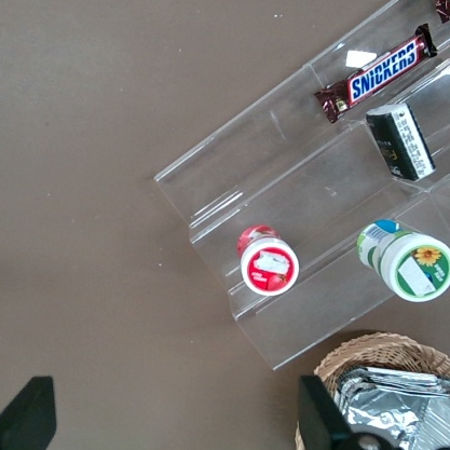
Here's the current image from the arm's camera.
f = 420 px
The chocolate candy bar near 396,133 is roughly 0.04 m across.
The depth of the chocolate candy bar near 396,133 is 0.39 m.
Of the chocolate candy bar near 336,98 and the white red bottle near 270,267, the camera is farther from the chocolate candy bar.
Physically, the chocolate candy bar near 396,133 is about 0.08 m in length.
